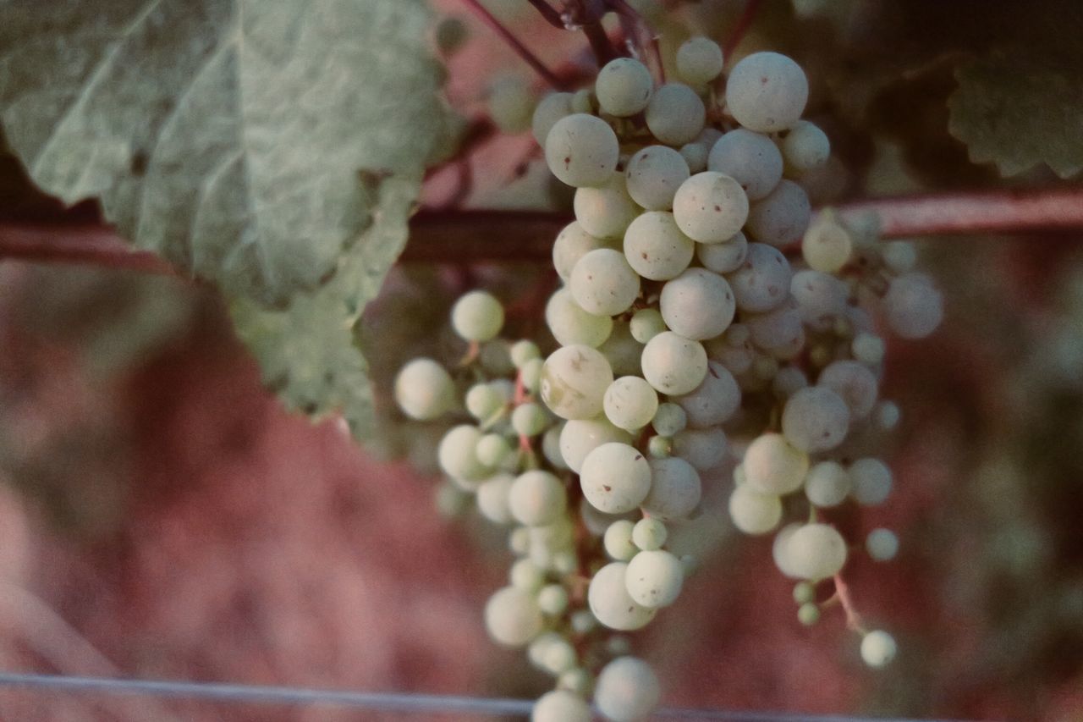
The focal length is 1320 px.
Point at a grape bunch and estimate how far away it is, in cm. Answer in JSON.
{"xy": [677, 369], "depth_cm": 21.3}
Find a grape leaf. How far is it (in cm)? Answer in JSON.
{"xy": [331, 323], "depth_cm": 27.3}
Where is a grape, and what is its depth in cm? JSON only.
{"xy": [766, 92], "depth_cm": 21.4}
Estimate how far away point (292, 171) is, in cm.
24.0
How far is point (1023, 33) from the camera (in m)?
0.27
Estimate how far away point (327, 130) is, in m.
0.24
